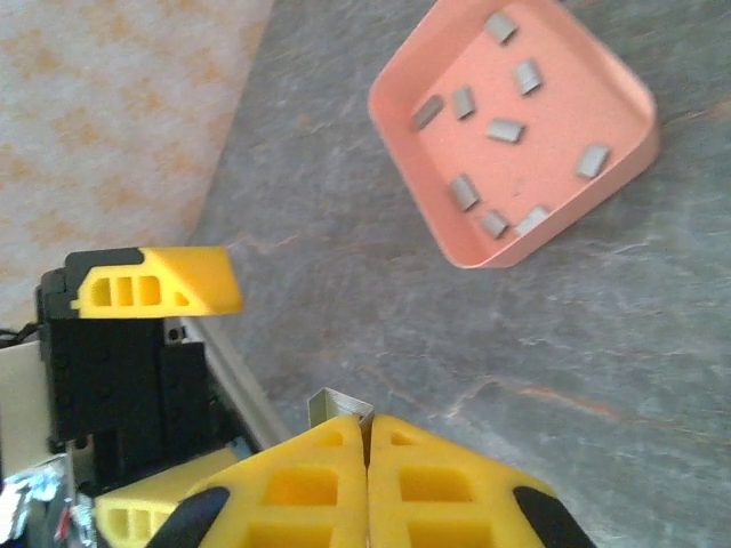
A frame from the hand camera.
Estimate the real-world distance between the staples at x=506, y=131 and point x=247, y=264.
34.3 cm
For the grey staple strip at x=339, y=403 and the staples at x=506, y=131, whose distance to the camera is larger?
the staples
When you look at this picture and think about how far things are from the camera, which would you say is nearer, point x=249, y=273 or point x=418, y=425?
point x=418, y=425
